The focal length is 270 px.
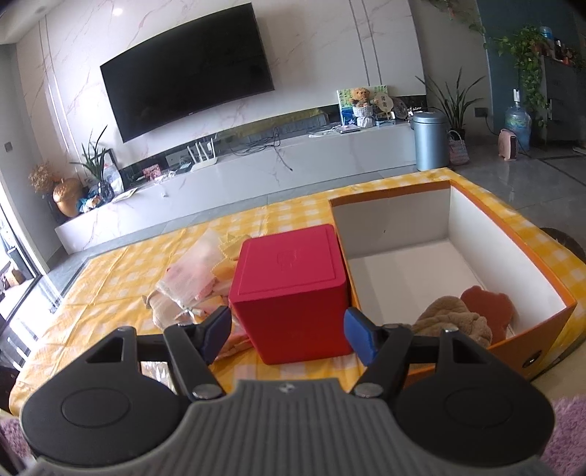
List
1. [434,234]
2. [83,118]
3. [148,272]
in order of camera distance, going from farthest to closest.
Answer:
1. [83,118]
2. [148,272]
3. [434,234]

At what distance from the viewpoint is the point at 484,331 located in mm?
184

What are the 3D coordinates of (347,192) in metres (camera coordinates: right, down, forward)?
(0.142, -0.137, 0.665)

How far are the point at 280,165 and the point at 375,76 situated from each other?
0.991 m

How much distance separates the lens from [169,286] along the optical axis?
385mm

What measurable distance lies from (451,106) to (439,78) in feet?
0.846

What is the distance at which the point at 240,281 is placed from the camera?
0.919ft

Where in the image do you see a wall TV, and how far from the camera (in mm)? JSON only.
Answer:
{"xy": [187, 95], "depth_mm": 1574}

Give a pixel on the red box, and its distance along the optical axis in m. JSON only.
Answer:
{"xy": [289, 286], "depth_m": 0.259}

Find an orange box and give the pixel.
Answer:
[545, 293]

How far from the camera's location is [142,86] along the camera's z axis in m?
1.481

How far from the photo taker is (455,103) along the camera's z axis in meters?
1.686

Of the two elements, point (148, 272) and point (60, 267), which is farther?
point (60, 267)

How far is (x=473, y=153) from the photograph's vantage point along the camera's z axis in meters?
1.782

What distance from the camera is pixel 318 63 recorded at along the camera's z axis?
159.2cm

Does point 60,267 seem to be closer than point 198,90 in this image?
No

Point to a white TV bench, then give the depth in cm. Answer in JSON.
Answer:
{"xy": [256, 172], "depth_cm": 176.9}

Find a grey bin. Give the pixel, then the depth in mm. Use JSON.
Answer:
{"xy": [430, 141], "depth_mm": 1499}

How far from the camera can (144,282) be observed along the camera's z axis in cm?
53.8

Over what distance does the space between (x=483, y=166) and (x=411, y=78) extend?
84.7 cm

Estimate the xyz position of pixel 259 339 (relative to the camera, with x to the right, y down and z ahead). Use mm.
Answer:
(-33, 101, 288)

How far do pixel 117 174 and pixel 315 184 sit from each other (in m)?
1.598

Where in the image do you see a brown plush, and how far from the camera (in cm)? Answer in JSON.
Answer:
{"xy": [454, 319], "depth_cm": 21.5}
